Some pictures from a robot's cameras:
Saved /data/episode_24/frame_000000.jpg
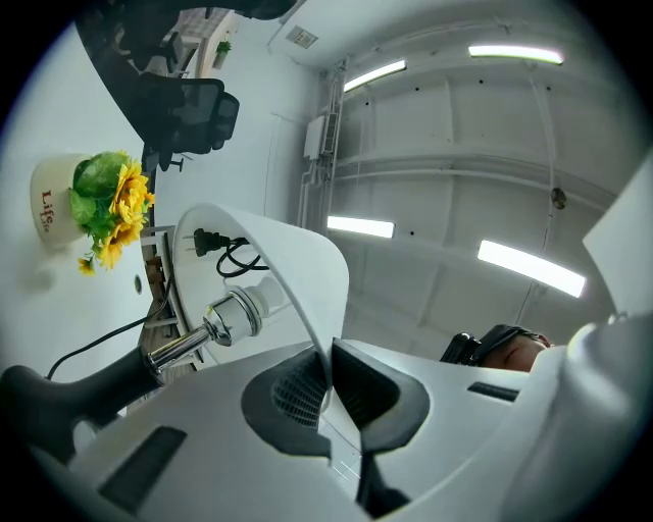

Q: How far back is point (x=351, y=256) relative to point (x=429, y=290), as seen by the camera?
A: 3.6 ft
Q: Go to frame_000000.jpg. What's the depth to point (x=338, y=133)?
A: 8.1 ft
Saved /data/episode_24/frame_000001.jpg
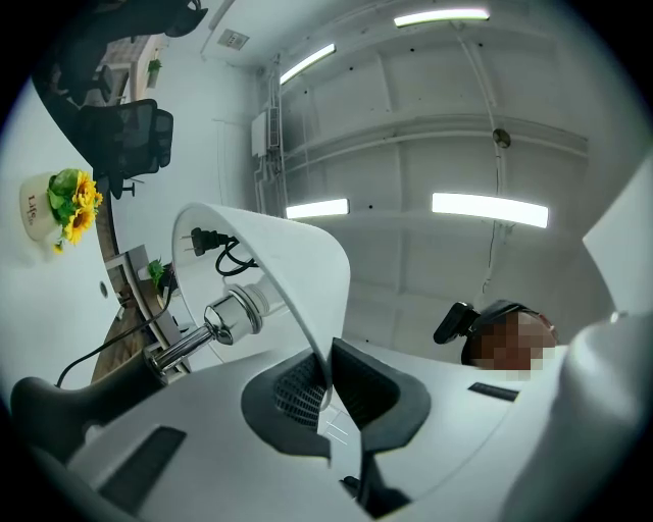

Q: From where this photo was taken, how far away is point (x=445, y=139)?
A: 4.9 ft
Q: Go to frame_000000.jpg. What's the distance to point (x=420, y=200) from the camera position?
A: 7.1 ft
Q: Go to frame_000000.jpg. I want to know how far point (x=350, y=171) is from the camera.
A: 9.5 ft
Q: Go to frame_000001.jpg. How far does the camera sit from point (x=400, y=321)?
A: 9.1 ft
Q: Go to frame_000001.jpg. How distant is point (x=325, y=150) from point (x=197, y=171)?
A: 8.1 ft
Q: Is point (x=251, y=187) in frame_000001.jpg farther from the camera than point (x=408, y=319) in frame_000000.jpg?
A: yes
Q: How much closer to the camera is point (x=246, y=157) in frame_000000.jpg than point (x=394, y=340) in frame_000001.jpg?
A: 1.9 ft
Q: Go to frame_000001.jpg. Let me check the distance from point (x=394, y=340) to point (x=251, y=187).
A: 15.1 ft
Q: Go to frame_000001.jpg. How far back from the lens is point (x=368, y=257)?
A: 9.3 ft
